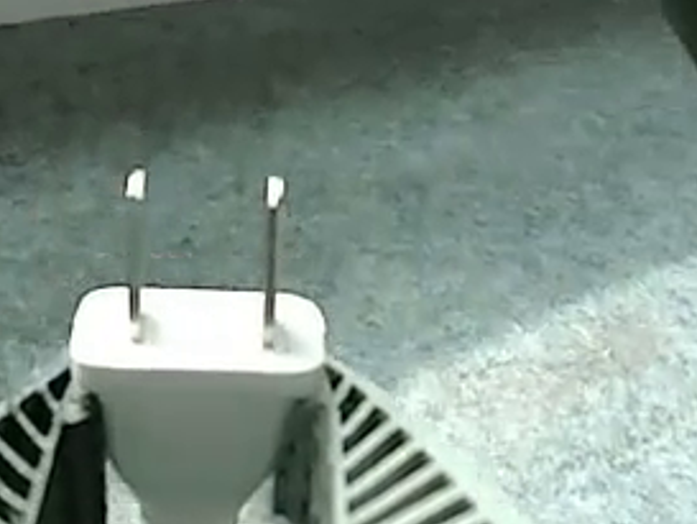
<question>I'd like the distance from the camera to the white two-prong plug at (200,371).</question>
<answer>11.1cm</answer>
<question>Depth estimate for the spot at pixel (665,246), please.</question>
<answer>48.2cm</answer>
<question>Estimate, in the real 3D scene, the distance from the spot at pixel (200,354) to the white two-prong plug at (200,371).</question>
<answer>0.2cm</answer>
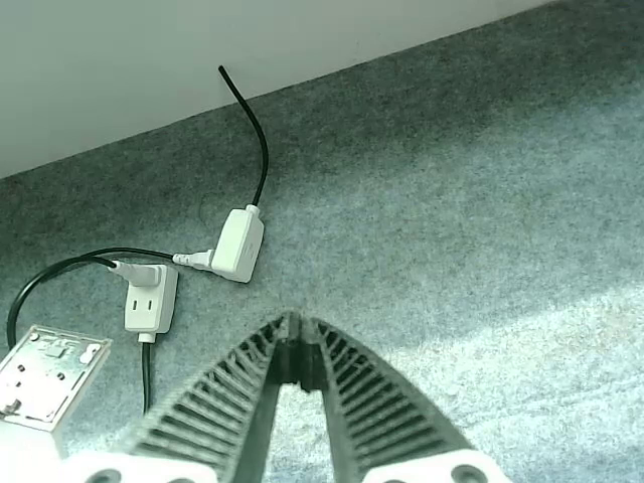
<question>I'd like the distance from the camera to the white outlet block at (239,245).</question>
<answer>33.1cm</answer>
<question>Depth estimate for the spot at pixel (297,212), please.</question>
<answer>35.9cm</answer>
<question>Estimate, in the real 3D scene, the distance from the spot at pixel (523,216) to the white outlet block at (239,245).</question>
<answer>20.6cm</answer>
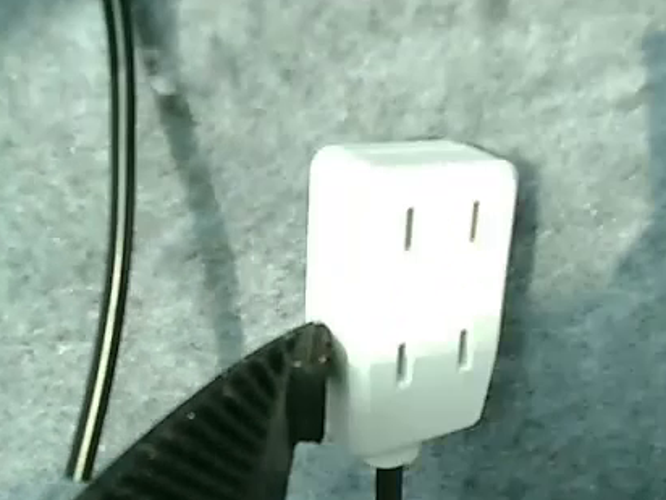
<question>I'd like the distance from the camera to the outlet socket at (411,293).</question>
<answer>11.4cm</answer>
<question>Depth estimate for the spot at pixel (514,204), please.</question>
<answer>13.0cm</answer>
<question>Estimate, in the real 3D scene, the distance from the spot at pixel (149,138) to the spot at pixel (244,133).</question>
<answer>1.7cm</answer>
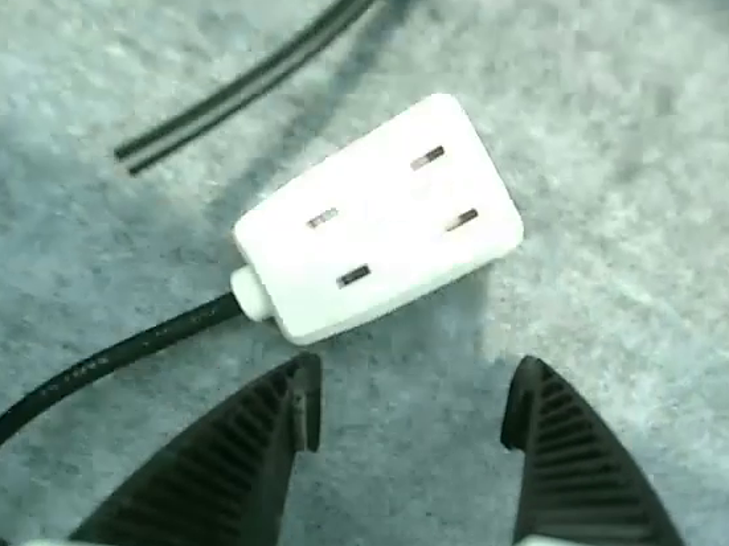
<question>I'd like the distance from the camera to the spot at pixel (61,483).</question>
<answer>16.0cm</answer>
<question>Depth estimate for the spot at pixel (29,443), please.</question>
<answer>15.6cm</answer>
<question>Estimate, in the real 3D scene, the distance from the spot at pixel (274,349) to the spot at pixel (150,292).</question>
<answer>3.2cm</answer>
